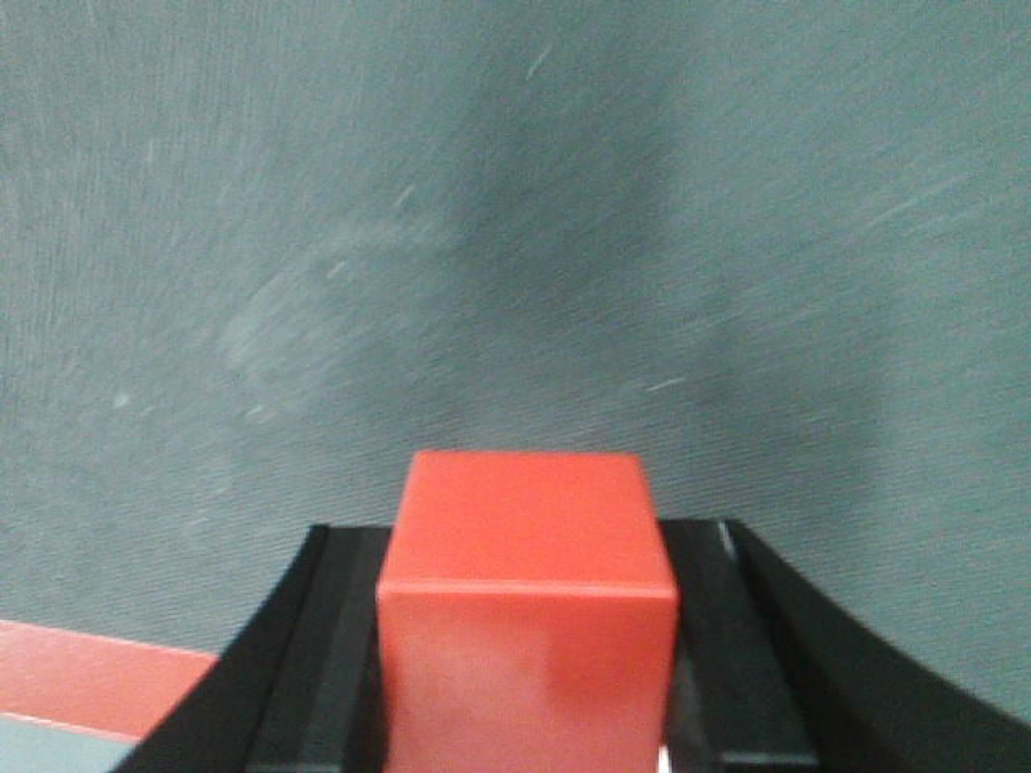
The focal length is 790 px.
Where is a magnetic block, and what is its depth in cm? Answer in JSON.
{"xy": [527, 591], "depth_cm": 8.5}
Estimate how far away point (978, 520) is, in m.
0.198
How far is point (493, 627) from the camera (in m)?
0.087
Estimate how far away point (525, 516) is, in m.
0.098
